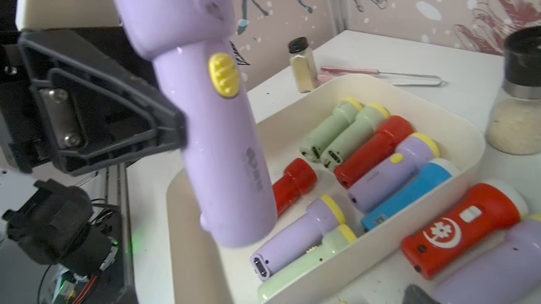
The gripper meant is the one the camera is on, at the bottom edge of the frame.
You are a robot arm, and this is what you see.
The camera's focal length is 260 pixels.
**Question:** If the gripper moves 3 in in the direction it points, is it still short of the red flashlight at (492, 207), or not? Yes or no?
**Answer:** yes

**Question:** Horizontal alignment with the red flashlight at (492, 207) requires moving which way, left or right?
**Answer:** Right!

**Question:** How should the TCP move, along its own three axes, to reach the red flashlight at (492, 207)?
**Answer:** 8.4 in right; 2.9 in down; 5.6 in forward

